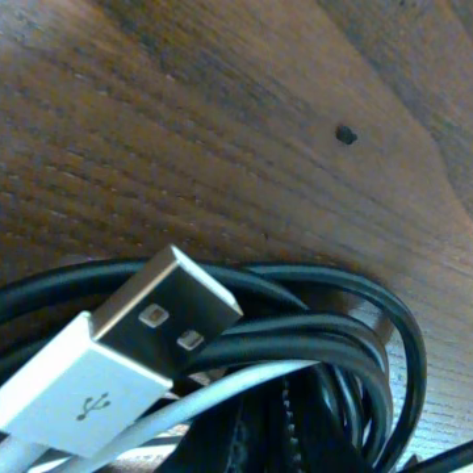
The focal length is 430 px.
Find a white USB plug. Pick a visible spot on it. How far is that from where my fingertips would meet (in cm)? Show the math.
Where the fingertips would meet: pixel (257, 388), depth ≈ 9.5 cm
White USB plug: pixel (96, 376), depth ≈ 5.4 cm
Ahead = object depth - fingertip depth = 5.4 - 9.5 = -4.1 cm
Right of the fingertips ≈ -2.0 cm
Down from the fingertips ≈ -1.6 cm
Distance = √(ahead² + right² + down²) = √((-4.1)² + (-2.0)² + (-1.6)²) = 4.8 cm
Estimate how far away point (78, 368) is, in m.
0.053
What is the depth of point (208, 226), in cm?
7.2
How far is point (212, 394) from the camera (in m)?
0.071
